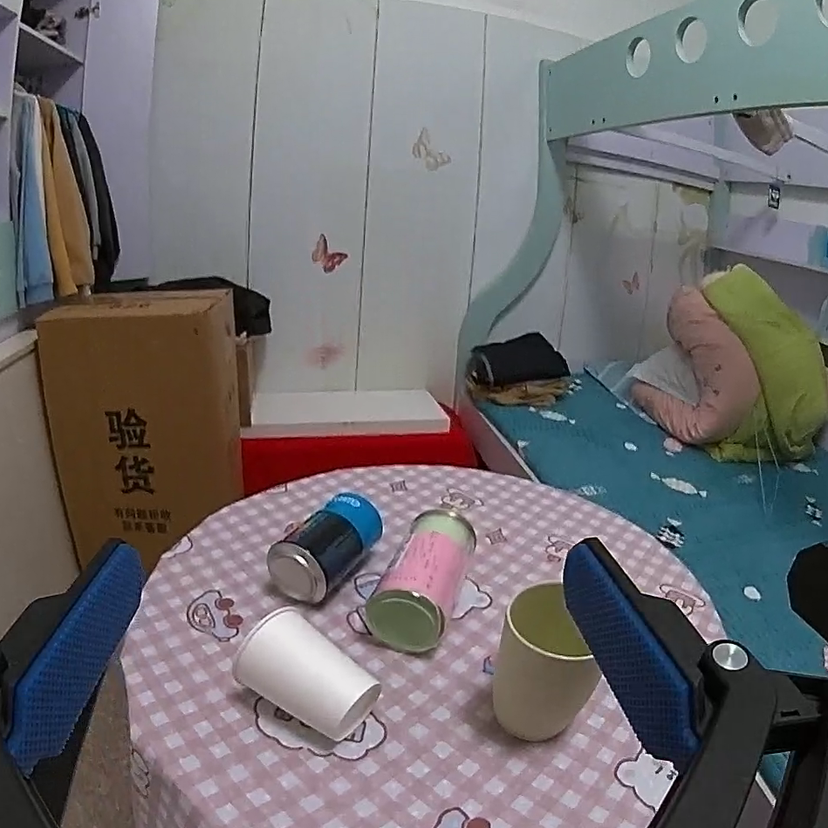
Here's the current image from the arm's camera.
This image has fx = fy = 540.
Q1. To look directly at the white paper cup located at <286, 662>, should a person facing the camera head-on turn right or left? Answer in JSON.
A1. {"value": "right"}

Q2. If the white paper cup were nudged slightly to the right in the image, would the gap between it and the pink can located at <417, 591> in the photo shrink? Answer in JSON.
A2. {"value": "yes"}

